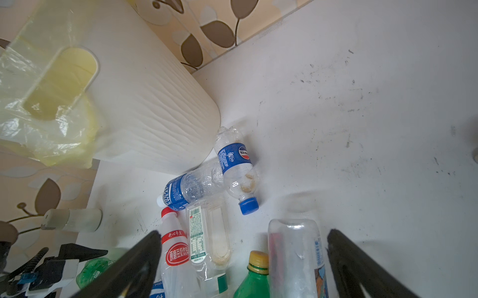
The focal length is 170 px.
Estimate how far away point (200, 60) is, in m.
0.550
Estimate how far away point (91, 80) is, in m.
0.194
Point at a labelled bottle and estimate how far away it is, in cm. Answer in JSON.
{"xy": [198, 184], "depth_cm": 30.7}
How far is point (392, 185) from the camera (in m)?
0.227
